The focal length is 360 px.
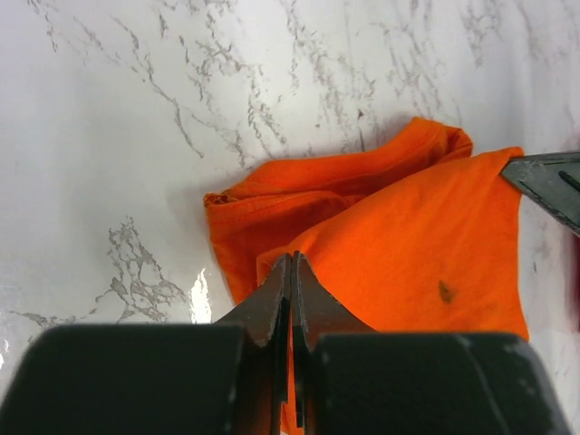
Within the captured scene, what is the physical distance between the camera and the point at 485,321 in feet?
0.856

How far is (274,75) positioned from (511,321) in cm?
24.8

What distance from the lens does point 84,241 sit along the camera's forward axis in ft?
0.499

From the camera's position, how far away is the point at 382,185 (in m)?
0.227

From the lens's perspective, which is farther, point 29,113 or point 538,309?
point 538,309

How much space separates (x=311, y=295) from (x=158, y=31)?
0.476 feet

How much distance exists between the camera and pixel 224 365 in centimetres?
3.2

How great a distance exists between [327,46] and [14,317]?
21.2cm

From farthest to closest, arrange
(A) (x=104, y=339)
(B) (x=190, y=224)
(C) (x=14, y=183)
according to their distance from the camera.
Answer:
(B) (x=190, y=224)
(C) (x=14, y=183)
(A) (x=104, y=339)

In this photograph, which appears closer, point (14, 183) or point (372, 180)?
point (14, 183)

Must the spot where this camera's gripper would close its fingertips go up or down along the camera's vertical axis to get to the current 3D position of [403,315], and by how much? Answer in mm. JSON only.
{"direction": "down", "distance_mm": 45}

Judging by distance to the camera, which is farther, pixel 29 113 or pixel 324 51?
pixel 324 51

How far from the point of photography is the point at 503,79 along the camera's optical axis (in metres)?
0.333

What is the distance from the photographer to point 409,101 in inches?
10.30

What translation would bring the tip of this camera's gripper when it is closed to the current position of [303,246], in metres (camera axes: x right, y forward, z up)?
(0.005, 0.020, 0.005)

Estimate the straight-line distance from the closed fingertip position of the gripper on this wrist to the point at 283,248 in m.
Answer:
0.021

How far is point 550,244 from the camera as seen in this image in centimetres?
40.2

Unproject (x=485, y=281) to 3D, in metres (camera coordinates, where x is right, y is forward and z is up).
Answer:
(0.138, 0.256, -0.045)

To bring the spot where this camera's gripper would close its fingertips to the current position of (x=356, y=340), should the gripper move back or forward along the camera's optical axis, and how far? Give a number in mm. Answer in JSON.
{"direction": "back", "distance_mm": 116}

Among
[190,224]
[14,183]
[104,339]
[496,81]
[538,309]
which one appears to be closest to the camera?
[104,339]

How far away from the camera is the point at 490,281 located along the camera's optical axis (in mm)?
257

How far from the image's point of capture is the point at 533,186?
24.2cm

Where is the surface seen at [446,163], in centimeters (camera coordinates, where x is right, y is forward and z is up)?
(9.6, 22.5, 3.5)

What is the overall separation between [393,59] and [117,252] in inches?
8.60

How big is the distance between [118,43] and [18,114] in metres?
0.051

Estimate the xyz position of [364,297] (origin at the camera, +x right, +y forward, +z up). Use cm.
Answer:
(4.1, 20.9, -4.6)

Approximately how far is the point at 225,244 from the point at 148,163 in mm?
53
